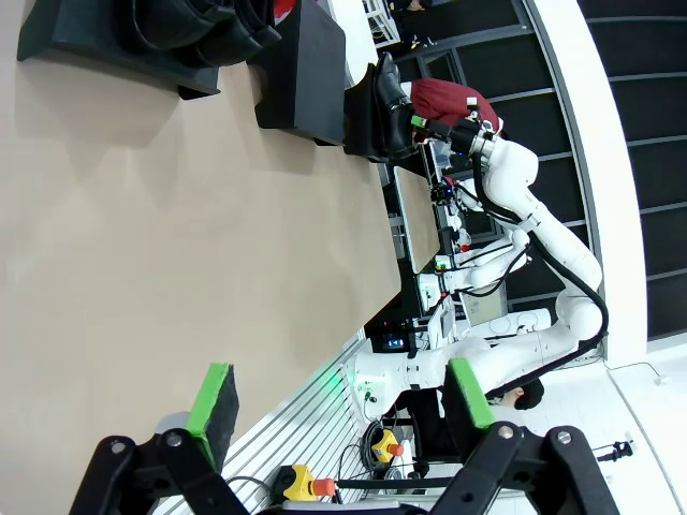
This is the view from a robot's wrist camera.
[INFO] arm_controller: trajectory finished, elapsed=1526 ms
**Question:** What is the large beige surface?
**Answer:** Table

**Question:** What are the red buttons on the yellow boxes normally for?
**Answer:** They are normally pressed to stop a machine quickly in an emergency.

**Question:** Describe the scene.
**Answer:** A gripper with green-padded fingers is open near a large beige surface with black objects along its far edge. A white robot arm with black cabling stands nearby, alongside yellow boxes with red buttons. The view is turned sideways, with people and dark panels in a white-walled room in the background.

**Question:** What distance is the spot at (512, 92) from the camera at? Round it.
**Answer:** The distance between the lens and the spot at (512, 92) is 4.1m.

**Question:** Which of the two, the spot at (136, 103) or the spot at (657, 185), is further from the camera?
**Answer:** Of the spot at (136, 103) and the spot at (657, 185), the camera is farther from the spot at (657, 185).

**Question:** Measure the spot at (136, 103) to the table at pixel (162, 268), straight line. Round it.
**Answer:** Going straight from the spot at (136, 103) to the table at pixel (162, 268) covers 0.2m.

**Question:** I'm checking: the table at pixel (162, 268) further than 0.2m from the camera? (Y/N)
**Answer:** Y

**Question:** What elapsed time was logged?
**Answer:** The logged elapsed time was 1526 ms.

